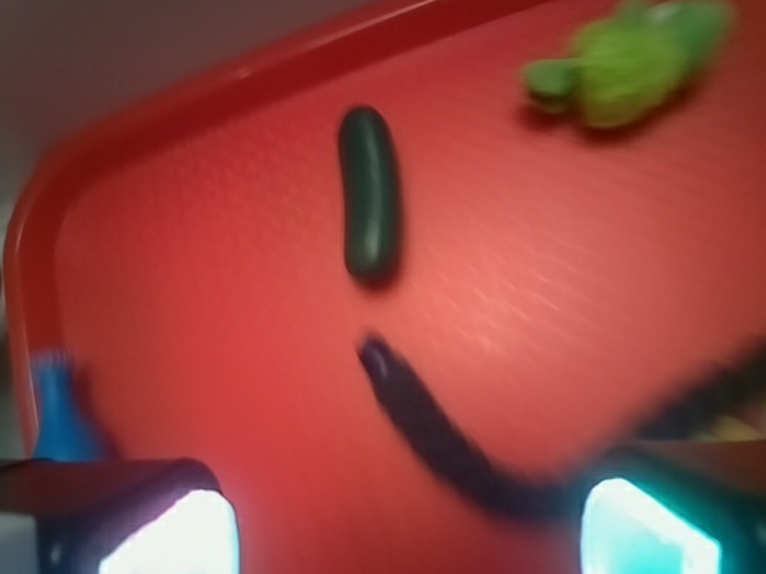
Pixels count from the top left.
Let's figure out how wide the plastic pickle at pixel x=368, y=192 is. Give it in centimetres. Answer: That'd be about 2.4 centimetres.
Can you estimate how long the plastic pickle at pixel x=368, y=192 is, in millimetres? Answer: 78 millimetres end to end.
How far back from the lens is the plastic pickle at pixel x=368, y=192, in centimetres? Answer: 19.5 centimetres or so.
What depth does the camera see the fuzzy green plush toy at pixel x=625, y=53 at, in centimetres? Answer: It's about 16.9 centimetres away.
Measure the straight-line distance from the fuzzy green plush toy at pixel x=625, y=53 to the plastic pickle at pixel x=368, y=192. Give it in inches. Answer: Just about 4.3 inches.
